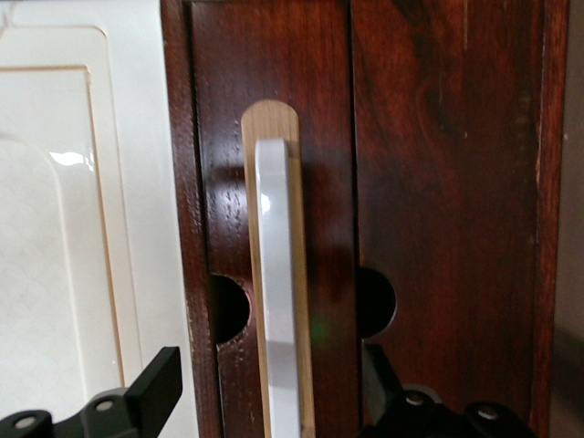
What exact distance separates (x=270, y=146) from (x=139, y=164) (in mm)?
77

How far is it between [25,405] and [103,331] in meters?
0.067

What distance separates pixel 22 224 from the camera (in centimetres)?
19.0

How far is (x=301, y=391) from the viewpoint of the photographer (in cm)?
17.9

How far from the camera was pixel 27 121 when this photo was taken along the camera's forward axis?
0.181 m

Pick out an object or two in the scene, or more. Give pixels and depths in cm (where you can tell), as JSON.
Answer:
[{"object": "handle", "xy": [276, 293], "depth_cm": 16.0}, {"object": "pale wood strip", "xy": [297, 274]}]

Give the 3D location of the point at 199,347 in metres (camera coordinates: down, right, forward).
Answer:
(0.069, -0.054, 0.199)

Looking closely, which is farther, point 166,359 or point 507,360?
point 507,360

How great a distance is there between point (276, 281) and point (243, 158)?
0.067 m

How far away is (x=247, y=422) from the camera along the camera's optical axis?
207 millimetres

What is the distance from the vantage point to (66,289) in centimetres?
19.5

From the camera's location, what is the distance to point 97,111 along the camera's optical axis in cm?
18.1

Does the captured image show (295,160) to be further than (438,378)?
No

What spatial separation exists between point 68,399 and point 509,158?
0.280 meters

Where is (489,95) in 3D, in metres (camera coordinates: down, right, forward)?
(-0.065, 0.099, 0.178)

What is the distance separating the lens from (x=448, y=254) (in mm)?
189

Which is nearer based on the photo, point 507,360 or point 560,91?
point 560,91

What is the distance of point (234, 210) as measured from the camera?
0.616 ft
